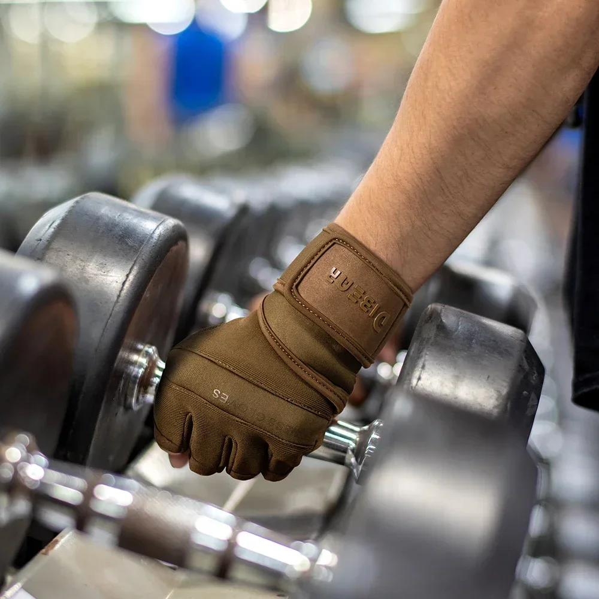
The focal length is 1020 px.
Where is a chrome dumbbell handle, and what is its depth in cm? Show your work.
Location: (334, 439)
Opposite edges: (124, 369), (374, 452)
Span in the image = sqrt((374 - 124)^2 + (452 - 369)^2) = 263 px
Actual span: about 15.2 cm
Distance from the camera = focal length * actual span / span in the image = 1020 * 15.2 / 263 = 59.0 cm
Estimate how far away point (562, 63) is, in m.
0.496
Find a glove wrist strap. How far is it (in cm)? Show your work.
Location: (346, 292)
Opposite edges: (303, 250), (390, 335)
Span in the image = sqrt((390 - 303)^2 + (335 - 250)^2) = 122 px
Actual span: about 6.6 cm
Distance from the camera = focal length * actual span / span in the image = 1020 * 6.6 / 122 = 55.2 cm
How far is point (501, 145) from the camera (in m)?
0.520
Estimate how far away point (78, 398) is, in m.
0.556
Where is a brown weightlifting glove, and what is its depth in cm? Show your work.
Location: (280, 363)
Opposite edges: (170, 451), (384, 264)
Span in the image = sqrt((384 - 170)^2 + (451 - 264)^2) = 284 px
Actual span: about 15.5 cm
Distance from the camera = focal length * actual span / span in the image = 1020 * 15.5 / 284 = 55.7 cm
